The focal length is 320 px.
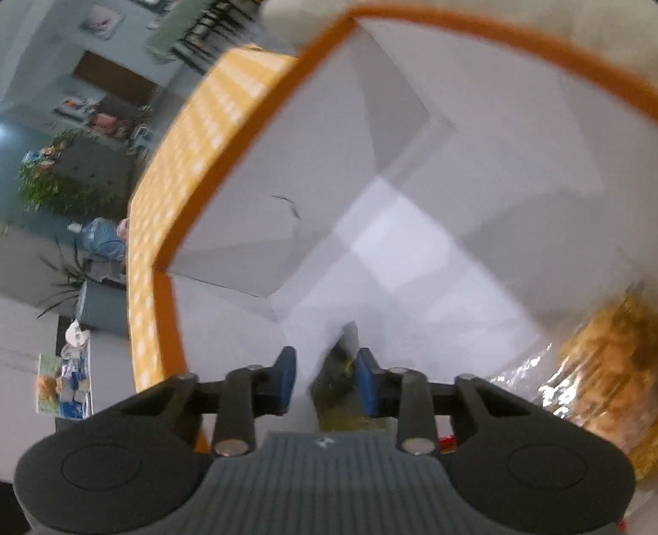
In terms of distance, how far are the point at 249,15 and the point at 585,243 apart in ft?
11.753

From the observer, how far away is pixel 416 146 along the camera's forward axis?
0.716ft

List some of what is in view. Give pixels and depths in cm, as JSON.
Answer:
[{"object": "orange box", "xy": [246, 133], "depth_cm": 17.3}]

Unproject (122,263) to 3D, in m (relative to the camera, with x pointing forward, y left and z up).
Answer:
(2.128, 1.618, 0.050)

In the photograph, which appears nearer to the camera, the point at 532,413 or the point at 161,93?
the point at 532,413

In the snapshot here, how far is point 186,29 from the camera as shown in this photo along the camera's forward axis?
2087mm

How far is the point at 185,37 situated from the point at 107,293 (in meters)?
2.577

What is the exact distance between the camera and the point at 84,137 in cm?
271.3

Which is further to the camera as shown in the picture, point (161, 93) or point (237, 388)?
point (161, 93)

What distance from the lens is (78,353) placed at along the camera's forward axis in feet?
4.316

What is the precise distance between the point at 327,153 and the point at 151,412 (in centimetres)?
18.4

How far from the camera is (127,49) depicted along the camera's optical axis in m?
3.035

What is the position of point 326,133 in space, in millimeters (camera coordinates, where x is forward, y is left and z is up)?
(195, 2, 87)

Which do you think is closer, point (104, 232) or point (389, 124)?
point (389, 124)

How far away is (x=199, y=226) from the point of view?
198 millimetres

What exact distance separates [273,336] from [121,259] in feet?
8.322

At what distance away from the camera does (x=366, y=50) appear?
163 millimetres

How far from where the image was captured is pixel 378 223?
0.734ft
